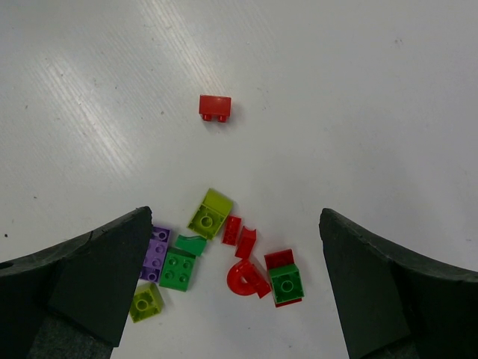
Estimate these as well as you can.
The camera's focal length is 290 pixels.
Suppose the green brick at column 286, row 282 got nudged directly toward the red lego at column 211, row 105. Would it move to the right or left in the image?
left
Nudge the red lego at column 211, row 105 a little leftward in the picture: are the green brick at column 286, row 282 and the red lego at column 211, row 105 then closer together or further apart?
further apart
To drag a selection box from the center of the red lego at column 211, row 105 to the center of the green lego at column 178, row 267 in top-origin pixel coordinates, would the y displacement be positive or negative?
positive
